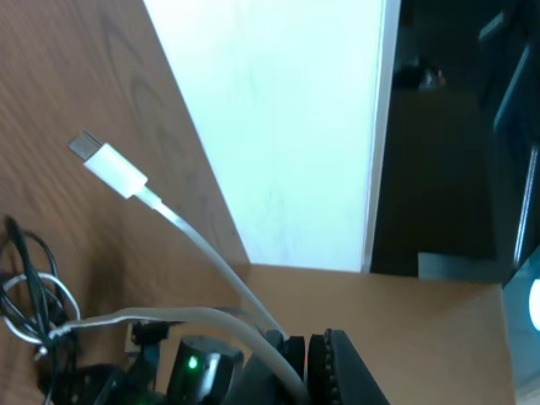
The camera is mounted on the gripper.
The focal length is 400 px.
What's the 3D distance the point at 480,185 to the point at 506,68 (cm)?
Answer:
~63.5 cm
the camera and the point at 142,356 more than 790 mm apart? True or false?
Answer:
false
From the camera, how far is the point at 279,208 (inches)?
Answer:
Estimated at 40.8 in.
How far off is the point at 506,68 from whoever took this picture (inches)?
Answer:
Estimated at 56.1 in.
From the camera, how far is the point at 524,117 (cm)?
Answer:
Maybe 159.6 cm.
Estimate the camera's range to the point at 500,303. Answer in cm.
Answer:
I'd say 111.0 cm.
